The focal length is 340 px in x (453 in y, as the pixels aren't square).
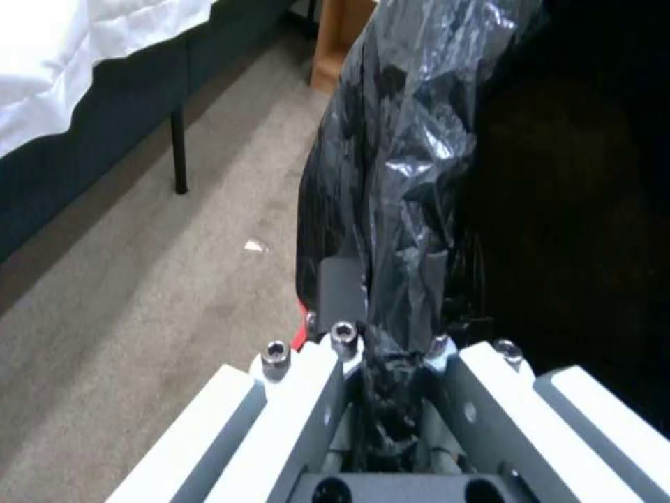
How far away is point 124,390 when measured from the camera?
0.519 m

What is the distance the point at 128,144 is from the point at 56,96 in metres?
0.224

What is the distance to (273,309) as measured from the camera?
671 millimetres

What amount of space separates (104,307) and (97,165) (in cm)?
20.7

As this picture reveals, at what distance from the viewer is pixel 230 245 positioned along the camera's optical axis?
72.8 centimetres

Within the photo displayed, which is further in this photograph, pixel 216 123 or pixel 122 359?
pixel 216 123

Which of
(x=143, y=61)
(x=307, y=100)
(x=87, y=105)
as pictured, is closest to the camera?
(x=87, y=105)

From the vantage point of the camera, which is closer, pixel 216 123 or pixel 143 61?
pixel 143 61

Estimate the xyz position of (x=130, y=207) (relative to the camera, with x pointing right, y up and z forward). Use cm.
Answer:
(-42.2, 6.6, 71.0)

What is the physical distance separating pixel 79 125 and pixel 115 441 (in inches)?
12.86

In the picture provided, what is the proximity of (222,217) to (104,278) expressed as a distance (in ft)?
0.801

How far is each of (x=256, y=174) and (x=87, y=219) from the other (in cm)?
37.0

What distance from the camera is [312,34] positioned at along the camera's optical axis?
1473mm

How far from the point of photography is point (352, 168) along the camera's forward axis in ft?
0.380

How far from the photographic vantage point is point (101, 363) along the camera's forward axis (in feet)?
1.734

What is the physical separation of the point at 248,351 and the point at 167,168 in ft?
1.360

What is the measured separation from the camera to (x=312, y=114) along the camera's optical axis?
1110 mm

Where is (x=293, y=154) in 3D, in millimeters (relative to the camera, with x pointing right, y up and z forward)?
(-110, 200, 962)

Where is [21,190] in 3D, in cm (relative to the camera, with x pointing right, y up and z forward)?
(-33.6, 4.7, 36.4)

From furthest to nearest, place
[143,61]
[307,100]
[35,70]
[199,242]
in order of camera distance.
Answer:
[307,100] > [199,242] > [143,61] > [35,70]

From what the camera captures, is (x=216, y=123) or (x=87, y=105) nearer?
(x=87, y=105)

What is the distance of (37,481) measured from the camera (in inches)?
17.11

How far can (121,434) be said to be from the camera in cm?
48.7
